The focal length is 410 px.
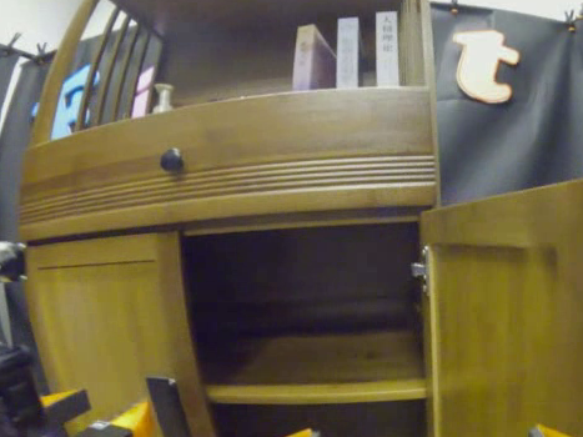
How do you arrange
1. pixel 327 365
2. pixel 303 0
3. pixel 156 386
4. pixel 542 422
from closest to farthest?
pixel 542 422 → pixel 156 386 → pixel 327 365 → pixel 303 0

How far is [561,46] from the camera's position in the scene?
92.7cm

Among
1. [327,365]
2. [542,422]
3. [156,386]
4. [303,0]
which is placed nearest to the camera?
[542,422]

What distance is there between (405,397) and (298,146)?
13.45 inches

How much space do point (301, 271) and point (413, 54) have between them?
50.8 cm

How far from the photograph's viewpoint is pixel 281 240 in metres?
0.81

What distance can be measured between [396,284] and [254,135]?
1.590ft

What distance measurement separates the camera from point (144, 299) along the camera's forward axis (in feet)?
1.51

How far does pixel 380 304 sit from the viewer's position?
0.77 m

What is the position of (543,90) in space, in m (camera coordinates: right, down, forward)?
(0.669, -0.453, 0.923)

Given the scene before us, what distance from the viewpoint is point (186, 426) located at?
43.1 cm

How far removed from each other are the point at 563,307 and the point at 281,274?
0.68m

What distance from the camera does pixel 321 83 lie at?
0.69m

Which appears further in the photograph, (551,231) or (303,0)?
(303,0)

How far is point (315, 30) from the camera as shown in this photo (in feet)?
2.21

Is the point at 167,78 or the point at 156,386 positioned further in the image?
the point at 167,78

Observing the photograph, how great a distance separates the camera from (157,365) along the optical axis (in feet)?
1.49

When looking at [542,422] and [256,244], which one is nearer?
[542,422]

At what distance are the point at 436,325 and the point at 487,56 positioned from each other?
3.100 ft

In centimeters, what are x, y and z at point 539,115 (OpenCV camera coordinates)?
(64.8, -35.5, 91.6)

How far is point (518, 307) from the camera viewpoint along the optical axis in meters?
0.19

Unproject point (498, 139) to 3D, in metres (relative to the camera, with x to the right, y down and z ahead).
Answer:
(0.515, -0.253, 0.917)

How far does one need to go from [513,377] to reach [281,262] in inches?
24.96
